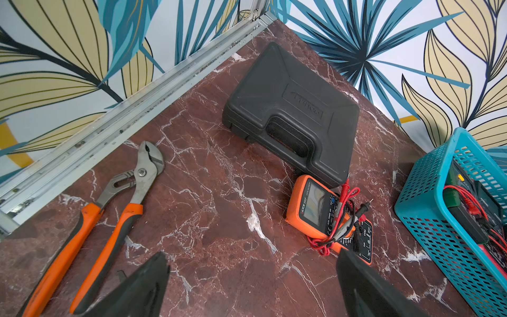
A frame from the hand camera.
- pixel of the flat black hard-shell case: <290, 110>
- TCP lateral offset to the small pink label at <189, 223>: no small pink label in this image
- the orange multimeter at <323, 217> left or right of hand: right
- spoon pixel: not in frame
